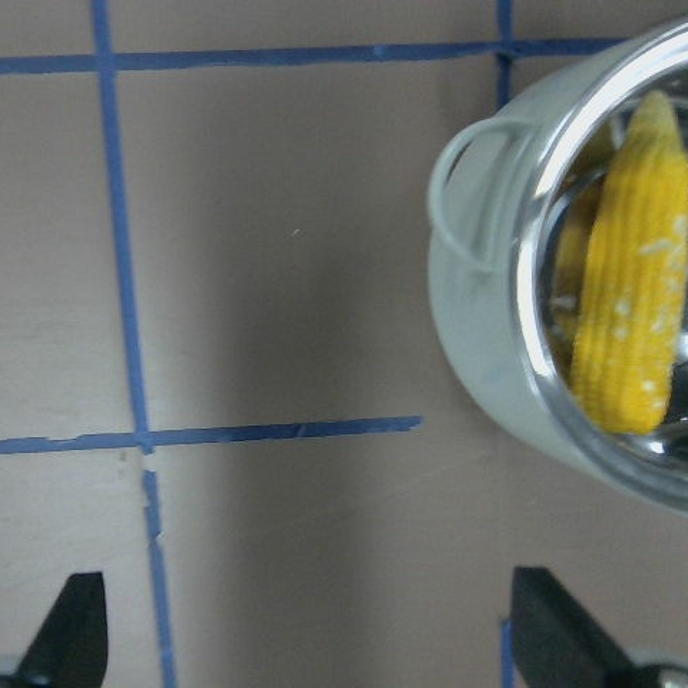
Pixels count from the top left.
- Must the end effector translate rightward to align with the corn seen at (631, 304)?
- Yes.
